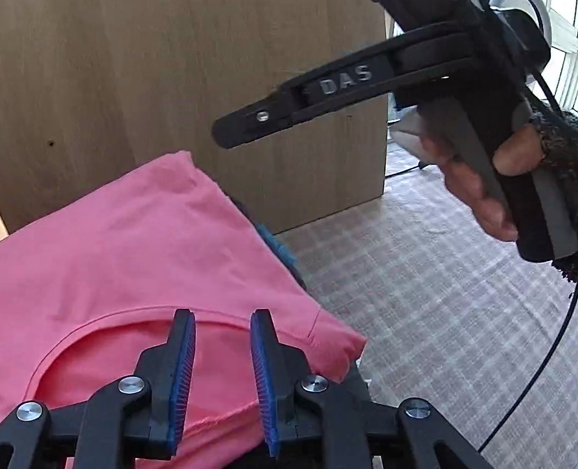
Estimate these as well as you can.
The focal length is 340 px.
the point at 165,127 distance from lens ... 12.7 inches
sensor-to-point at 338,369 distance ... 7.8 inches
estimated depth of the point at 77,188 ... 11.9 inches
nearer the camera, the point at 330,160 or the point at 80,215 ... The point at 80,215
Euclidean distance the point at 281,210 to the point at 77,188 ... 10.4 inches
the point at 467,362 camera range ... 14.5 inches
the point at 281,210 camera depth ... 18.1 inches
